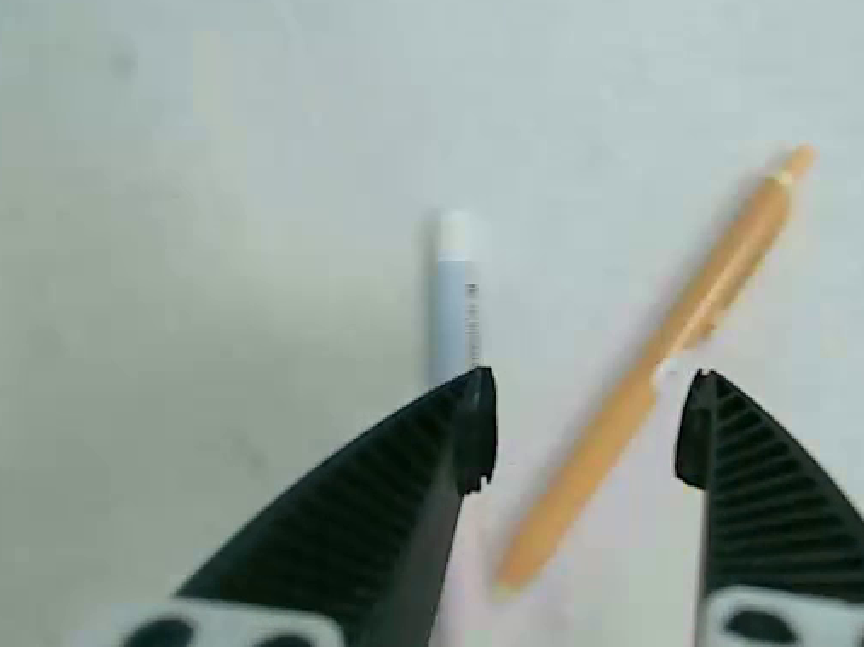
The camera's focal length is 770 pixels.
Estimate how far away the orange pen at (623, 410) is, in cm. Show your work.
Real span ≈ 14.6 cm
Edges: (497, 588), (810, 148)
Apparent span = sqrt((810 - 497)^2 + (588 - 148)^2) = 540 px
Depth = focal length * real span / apparent span = 770 * 14.6 / 540 = 20.8 cm
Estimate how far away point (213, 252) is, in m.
0.215
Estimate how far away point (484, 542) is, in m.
0.205
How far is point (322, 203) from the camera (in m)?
0.216
